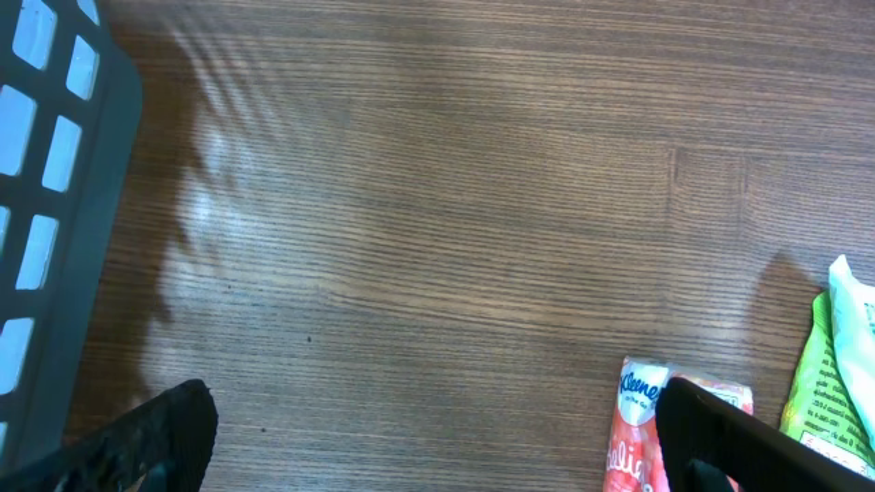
Distance from the fingertips to the pale green wipes packet: 7.8 in.
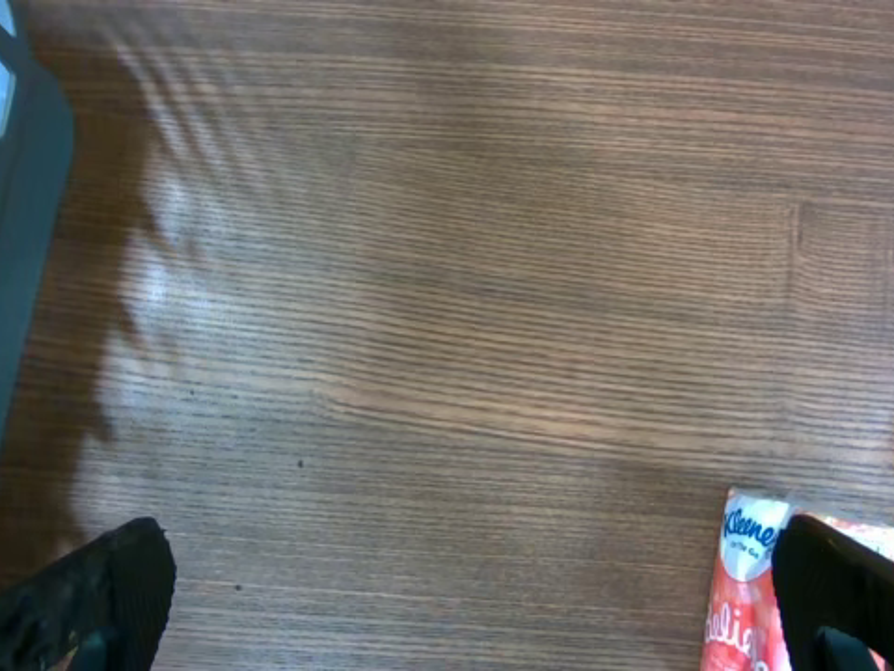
Distance from the fingertips to the small red packet: 4.8 in.
